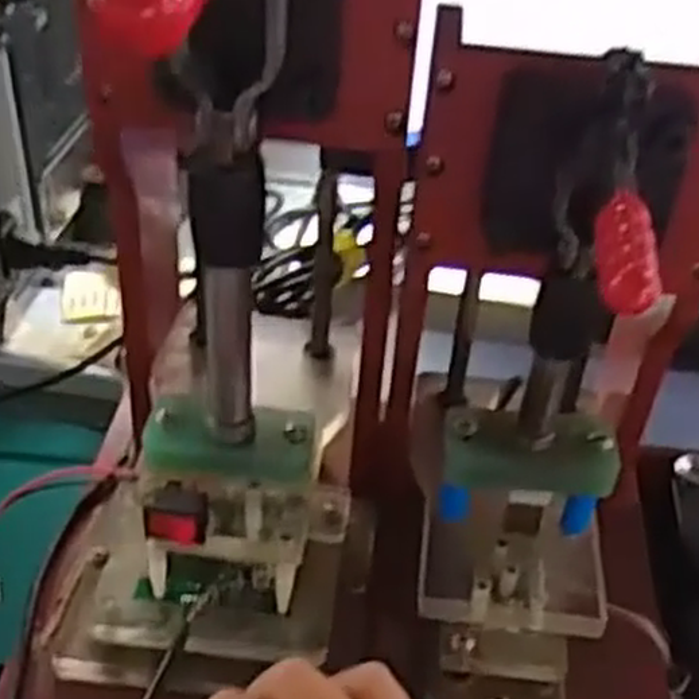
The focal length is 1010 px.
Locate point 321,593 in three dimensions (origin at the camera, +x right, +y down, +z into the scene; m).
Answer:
(-0.011, 0.096, 0.382)

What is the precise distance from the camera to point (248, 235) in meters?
0.32

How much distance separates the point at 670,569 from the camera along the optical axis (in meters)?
0.45

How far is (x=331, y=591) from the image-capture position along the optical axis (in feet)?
1.26

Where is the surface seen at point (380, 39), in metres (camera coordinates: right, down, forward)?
(0.009, -0.092, 0.323)

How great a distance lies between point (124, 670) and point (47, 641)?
0.03 m

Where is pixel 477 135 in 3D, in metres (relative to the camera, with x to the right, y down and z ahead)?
(0.041, -0.066, 0.336)

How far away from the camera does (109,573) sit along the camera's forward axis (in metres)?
0.38

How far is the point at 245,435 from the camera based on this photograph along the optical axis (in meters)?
0.37

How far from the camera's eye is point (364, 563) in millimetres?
407

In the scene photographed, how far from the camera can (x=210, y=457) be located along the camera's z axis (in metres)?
0.37

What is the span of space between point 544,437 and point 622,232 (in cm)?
11.0

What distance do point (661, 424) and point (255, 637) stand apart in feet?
1.07

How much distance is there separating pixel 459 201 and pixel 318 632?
6.41 inches

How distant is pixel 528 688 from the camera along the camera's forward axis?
363mm

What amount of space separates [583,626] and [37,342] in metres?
0.40

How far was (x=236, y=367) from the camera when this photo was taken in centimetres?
35.1
